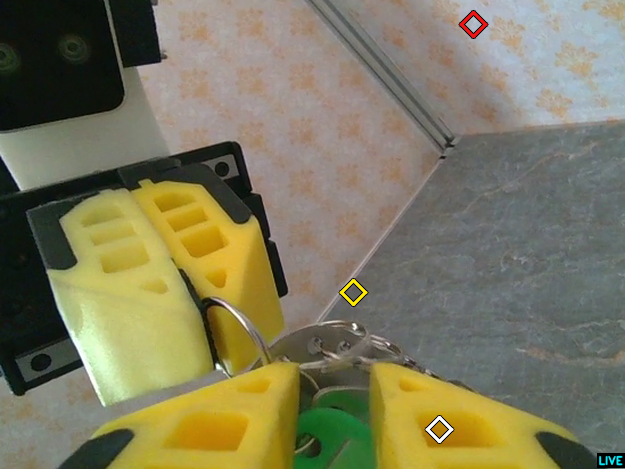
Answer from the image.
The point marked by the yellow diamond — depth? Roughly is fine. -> 755 mm
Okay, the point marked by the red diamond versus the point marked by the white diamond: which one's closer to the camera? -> The point marked by the white diamond
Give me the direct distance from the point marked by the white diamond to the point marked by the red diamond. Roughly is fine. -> 628 mm
